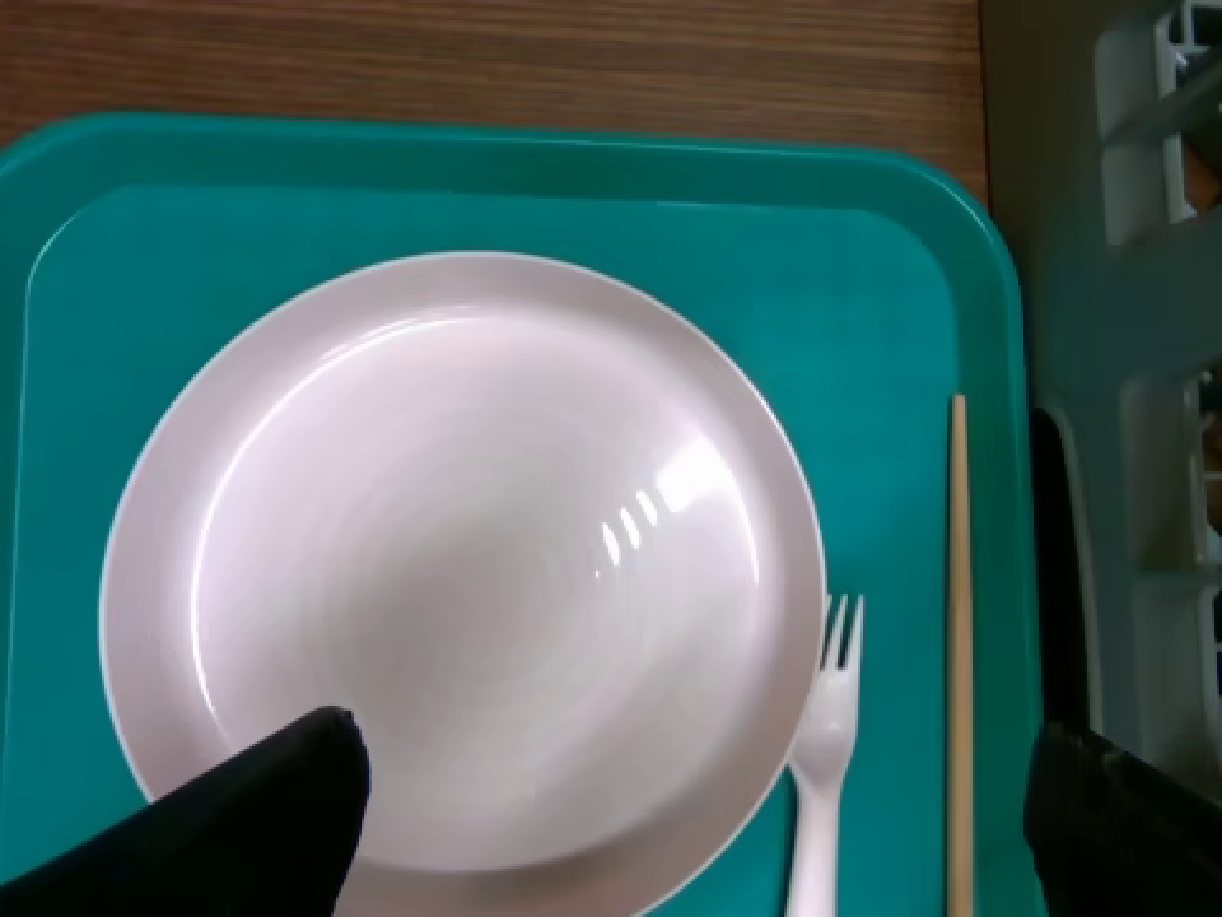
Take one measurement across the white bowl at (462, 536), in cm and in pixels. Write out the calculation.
Actual size ≈ 18.6 cm
Edges: (103, 583), (823, 583)
Size in the image = 823 - 103 = 720 px
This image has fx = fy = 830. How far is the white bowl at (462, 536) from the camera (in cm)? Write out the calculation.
Depth = focal length · actual size / size in the image = 830 · 18.6 / 720 = 21.4 cm
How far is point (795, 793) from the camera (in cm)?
24.2
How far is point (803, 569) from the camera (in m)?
0.23
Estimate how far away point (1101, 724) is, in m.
0.22
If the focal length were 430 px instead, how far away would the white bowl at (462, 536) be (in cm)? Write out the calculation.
Depth = focal length · actual size / size in the image = 430 · 18.6 / 720 = 11.1 cm
